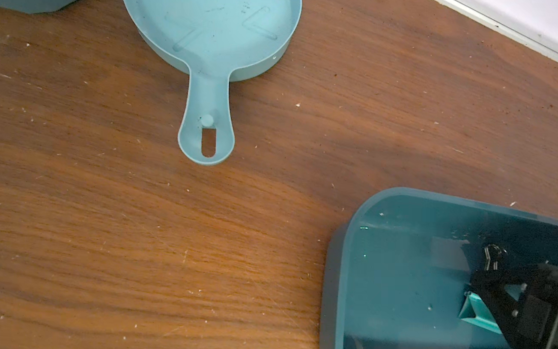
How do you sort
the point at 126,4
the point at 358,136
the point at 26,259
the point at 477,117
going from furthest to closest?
the point at 477,117, the point at 358,136, the point at 126,4, the point at 26,259

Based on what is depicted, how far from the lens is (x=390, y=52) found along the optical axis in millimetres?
325

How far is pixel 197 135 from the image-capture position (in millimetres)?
222

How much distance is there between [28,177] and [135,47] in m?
0.123

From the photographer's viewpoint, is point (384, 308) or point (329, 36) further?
point (329, 36)

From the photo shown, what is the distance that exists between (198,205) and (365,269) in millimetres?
157

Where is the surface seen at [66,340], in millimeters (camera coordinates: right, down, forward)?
(-147, 109, 201)

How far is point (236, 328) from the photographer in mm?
223

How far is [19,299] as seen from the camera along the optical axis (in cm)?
20.2

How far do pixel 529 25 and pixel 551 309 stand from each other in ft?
1.169

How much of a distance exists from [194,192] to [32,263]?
0.382 ft

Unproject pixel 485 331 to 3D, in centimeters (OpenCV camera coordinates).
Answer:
(21.1, 14.9, 26.3)

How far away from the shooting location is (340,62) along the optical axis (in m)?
0.305

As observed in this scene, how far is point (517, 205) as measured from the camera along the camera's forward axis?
316mm

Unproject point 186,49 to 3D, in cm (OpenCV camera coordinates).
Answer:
(-7.4, -9.2, 25.2)

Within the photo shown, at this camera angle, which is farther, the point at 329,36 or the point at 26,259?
the point at 329,36

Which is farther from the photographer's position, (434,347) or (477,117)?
(477,117)

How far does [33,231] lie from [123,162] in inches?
2.87

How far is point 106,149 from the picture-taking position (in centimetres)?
23.6

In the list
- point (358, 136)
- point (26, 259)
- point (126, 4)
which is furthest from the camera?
point (358, 136)

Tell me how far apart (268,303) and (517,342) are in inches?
7.34

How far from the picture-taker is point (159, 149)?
0.244 meters

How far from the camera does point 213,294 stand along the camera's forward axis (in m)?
0.226
